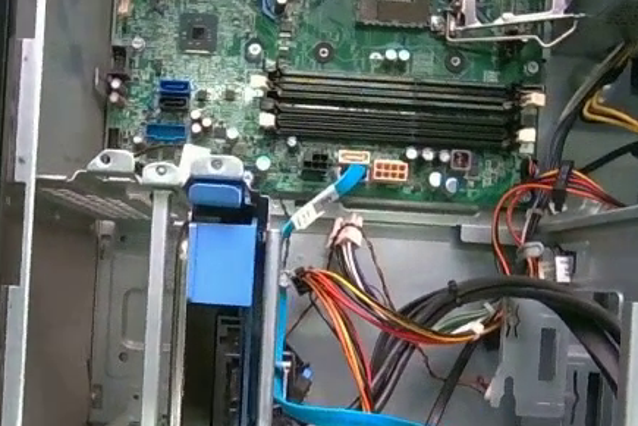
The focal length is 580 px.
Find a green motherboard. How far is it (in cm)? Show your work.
Position in the image: (279, 44)
Opposite edges: (112, 63), (541, 63)
Size in the image = 541 - 112 = 429 px
Physical size ~ 24.8 cm
Distance from the camera = focal length * physical size / size in the image = 580 * 24.8 / 429 = 33.5 cm
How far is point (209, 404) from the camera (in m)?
0.197
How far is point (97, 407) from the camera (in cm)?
34.8
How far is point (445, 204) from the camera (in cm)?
34.5
